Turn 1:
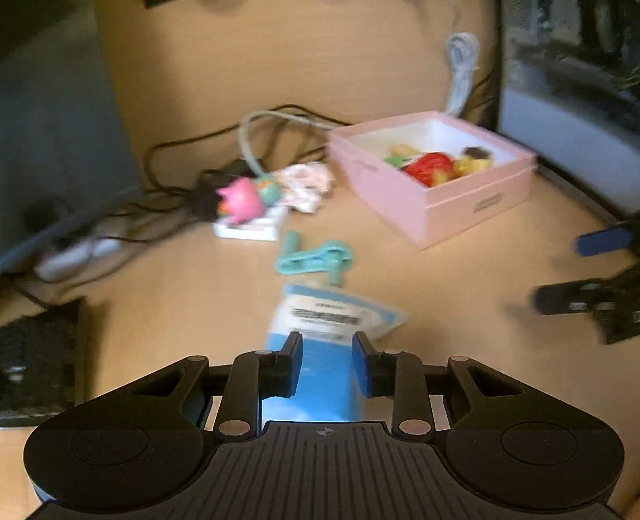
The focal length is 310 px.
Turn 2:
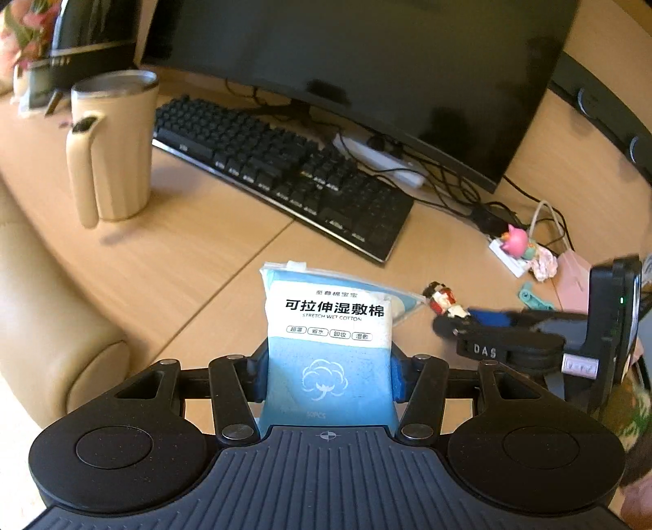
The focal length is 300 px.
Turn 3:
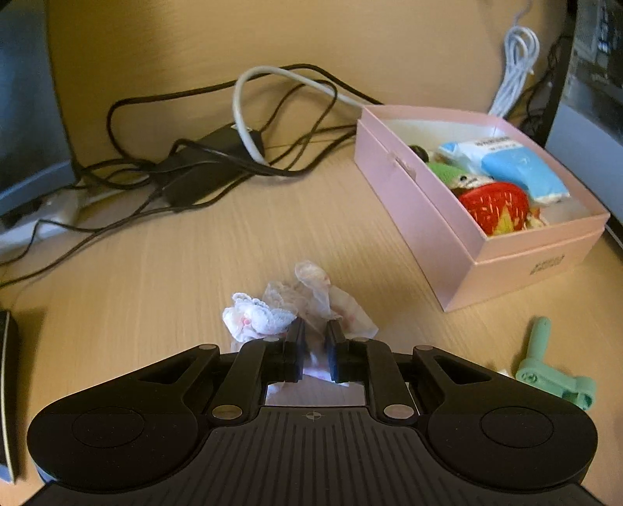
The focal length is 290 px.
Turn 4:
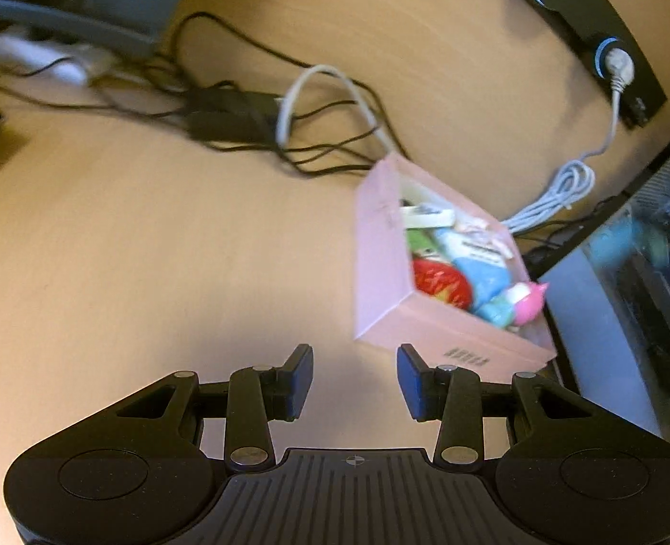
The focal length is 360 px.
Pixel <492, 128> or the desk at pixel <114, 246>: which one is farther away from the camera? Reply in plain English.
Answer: Pixel <492, 128>, I'd say.
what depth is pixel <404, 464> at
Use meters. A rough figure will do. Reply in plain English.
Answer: It's roughly 0.06 meters from the lens.
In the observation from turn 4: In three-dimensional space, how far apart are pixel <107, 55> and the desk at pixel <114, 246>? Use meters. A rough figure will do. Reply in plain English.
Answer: I'd say 0.24 meters.
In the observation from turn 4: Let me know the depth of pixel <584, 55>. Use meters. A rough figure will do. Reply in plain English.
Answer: The camera is 0.29 meters from pixel <584, 55>.
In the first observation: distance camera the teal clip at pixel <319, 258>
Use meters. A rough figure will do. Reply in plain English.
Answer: Around 0.28 meters.
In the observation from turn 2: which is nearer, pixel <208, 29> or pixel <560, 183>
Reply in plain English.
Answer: Pixel <208, 29>, it seems.
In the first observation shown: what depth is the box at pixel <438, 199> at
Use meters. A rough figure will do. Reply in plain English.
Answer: It's roughly 0.26 meters from the lens.
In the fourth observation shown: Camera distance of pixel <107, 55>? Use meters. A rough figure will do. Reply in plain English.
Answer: Looks like 0.27 meters.
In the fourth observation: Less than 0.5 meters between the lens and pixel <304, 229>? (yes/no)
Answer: yes
